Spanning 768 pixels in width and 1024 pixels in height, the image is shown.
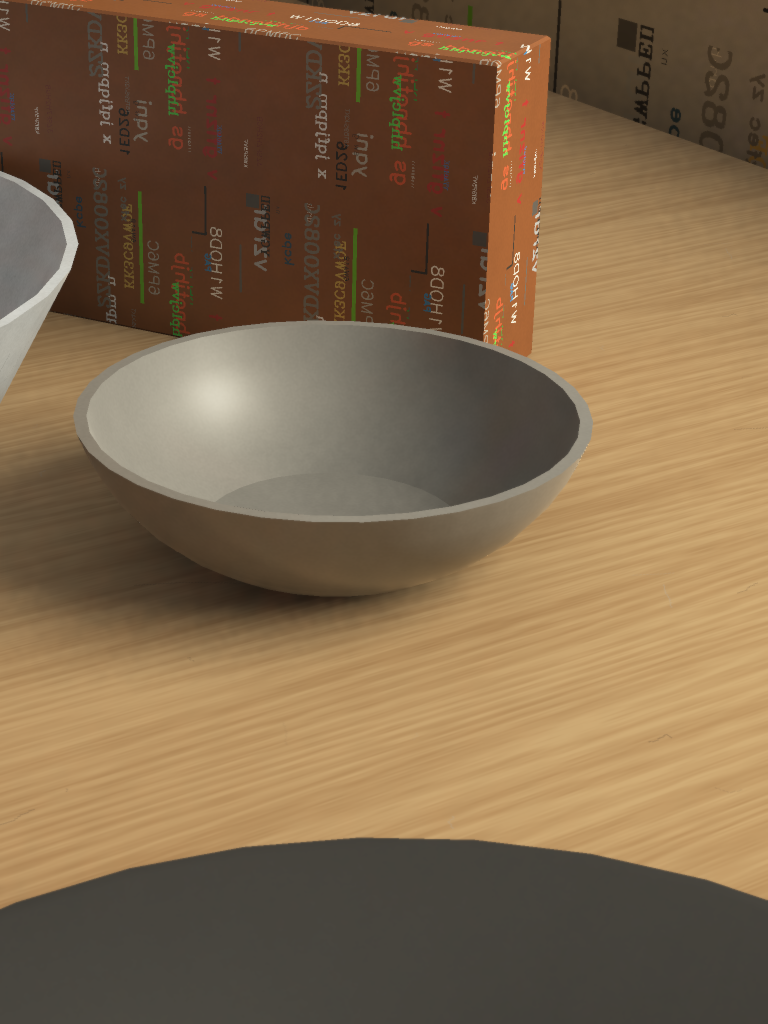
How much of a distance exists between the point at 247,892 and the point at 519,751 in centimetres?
9.3

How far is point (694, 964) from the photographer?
1.048 feet

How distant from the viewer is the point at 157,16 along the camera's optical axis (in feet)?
1.881

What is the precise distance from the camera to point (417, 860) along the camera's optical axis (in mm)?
335

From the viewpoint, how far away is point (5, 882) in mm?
363

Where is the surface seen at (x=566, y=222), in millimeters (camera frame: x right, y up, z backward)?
(65, 103, -725)

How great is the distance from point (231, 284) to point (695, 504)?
161mm

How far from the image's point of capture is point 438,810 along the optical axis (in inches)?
15.23

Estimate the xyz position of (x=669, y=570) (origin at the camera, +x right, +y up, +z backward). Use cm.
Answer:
(6.7, -1.4, -48.0)

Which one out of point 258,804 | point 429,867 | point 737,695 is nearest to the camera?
point 429,867

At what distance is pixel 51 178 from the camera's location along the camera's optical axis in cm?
60.8

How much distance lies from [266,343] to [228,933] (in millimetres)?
228

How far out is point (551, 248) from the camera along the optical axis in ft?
2.290

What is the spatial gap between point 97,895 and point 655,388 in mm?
304

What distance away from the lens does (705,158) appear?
0.806 metres

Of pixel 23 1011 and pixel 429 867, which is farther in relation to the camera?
pixel 429 867

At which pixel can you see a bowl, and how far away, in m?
(332, 450), 0.519 m
